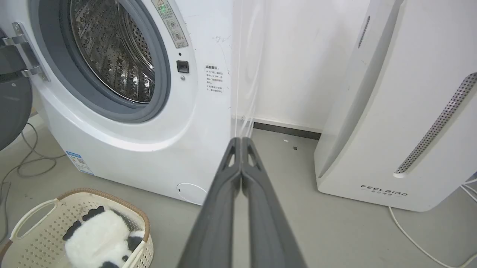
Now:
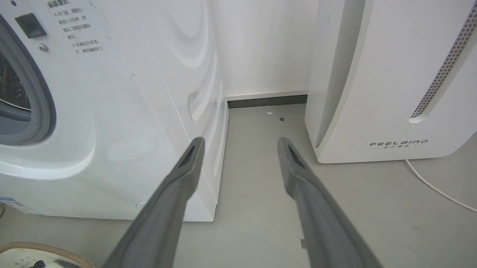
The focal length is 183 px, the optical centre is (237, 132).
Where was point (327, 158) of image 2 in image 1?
[325, 188]
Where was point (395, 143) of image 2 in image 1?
[381, 190]
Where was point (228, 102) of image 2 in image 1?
[254, 123]
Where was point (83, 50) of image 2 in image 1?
[211, 89]
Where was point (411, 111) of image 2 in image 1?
[396, 168]
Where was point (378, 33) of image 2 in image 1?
[377, 111]
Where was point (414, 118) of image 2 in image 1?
[398, 174]
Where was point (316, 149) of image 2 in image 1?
[318, 179]
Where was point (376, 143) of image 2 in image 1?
[366, 186]
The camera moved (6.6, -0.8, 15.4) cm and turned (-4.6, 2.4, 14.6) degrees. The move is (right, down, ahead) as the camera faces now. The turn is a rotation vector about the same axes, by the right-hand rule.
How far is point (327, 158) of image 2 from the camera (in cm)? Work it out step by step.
Same point in image 1: (325, 188)
Lens distortion: small
Without the rotation = (325, 188) rotated by (4.6, -2.4, -14.6) degrees = (323, 150)
Shift in y = 150 - 158 = -8 px, too small to triangulate
Depth: about 53.2 cm
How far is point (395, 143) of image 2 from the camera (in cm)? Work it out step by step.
Same point in image 1: (381, 190)
Lens distortion: small
Without the rotation = (381, 190) rotated by (4.6, -2.4, -14.6) degrees = (375, 138)
Shift in x = 375 - 395 = -20 px
Pixels from centre = 375 - 237 = 138 px
Depth = (focal length * move right - pixels from centre * move ahead) / shift = (183 * 6.6 - 138 * 15.4) / (-20) = (1207.8 - 2125.2) / (-20) = -917.4 / (-20) = 45.9 cm
